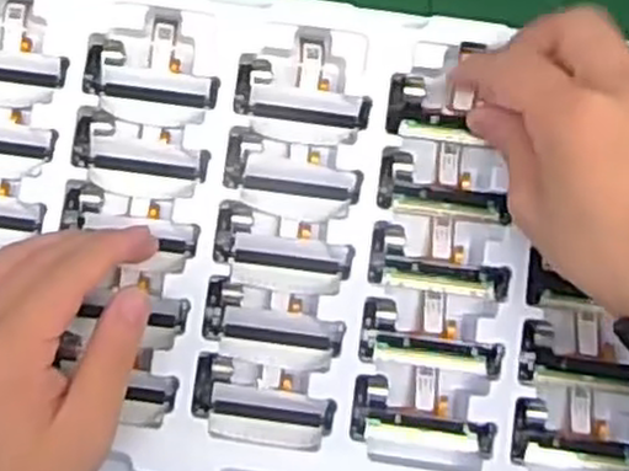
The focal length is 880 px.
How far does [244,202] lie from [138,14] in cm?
11.1

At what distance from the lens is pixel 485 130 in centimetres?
44.5

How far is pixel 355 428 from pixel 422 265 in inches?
3.46

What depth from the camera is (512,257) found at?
451 mm

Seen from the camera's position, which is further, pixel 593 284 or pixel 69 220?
pixel 69 220

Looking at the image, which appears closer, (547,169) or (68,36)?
(547,169)

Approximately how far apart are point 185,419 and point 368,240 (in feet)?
0.409

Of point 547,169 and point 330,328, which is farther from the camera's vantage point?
point 330,328

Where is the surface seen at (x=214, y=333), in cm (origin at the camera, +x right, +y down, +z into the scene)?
(-5.0, 4.8, 43.3)

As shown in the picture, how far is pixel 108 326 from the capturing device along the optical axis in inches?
14.68

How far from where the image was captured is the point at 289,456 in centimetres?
42.9

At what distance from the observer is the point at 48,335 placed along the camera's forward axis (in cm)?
35.4

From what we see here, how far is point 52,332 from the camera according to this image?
35.5cm

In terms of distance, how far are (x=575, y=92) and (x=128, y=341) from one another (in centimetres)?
21.2

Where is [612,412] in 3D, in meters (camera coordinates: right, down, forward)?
(0.142, 0.086, 0.463)

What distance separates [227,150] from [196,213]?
3.5 centimetres

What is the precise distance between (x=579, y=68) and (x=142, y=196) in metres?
0.210

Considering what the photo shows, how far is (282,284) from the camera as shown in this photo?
0.448 metres

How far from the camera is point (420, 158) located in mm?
457

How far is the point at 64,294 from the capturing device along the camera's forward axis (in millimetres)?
361

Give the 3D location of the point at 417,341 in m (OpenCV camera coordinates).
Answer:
(0.049, 0.052, 0.454)
